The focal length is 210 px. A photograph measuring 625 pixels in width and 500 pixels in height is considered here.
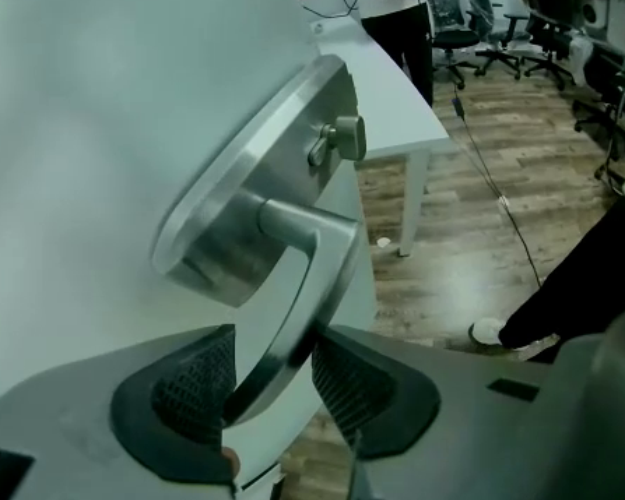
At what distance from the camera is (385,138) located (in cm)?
47.6

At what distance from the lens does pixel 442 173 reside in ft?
4.00

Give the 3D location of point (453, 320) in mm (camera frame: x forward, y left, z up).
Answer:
(897, -646, -328)

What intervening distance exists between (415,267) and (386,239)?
21.7 centimetres

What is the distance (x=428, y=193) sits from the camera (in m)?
1.20

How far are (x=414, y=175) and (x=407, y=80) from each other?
1.049 ft

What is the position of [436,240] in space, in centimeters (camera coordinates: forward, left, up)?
(107.4, -65.8, 3.6)

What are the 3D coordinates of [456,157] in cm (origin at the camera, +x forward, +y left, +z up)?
(122.9, -97.9, 58.1)

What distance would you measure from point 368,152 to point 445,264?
0.81 metres

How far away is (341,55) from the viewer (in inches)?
30.80

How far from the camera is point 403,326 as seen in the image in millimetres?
977

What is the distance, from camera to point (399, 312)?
1.01 meters

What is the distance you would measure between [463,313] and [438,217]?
1.707 feet

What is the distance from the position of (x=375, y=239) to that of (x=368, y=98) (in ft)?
2.51

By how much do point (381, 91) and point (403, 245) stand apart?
69.1 cm

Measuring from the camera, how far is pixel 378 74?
1.995ft

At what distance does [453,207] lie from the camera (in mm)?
1112

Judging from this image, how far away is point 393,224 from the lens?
119.1 cm
